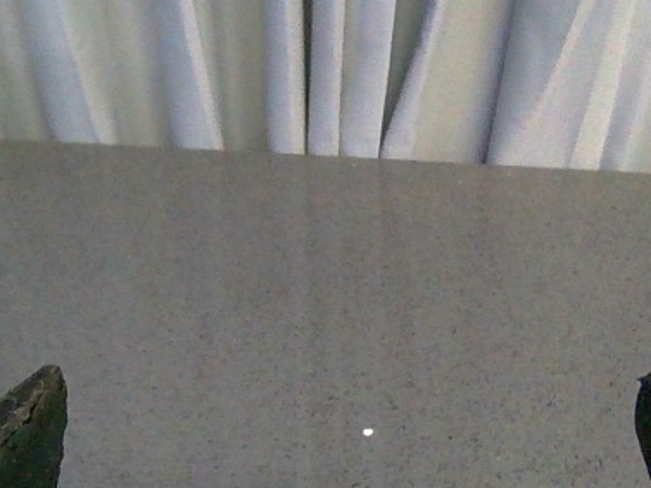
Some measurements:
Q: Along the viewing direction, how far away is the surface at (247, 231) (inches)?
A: Roughly 22.6 inches.
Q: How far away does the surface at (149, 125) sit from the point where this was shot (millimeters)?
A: That's 733 millimeters.
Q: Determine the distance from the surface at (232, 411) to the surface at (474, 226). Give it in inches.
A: About 10.9 inches.
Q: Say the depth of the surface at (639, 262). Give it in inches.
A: It's about 21.1 inches away.
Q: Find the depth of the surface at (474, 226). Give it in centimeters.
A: It's about 58.1 centimeters away.
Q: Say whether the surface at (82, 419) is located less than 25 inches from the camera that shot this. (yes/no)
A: yes
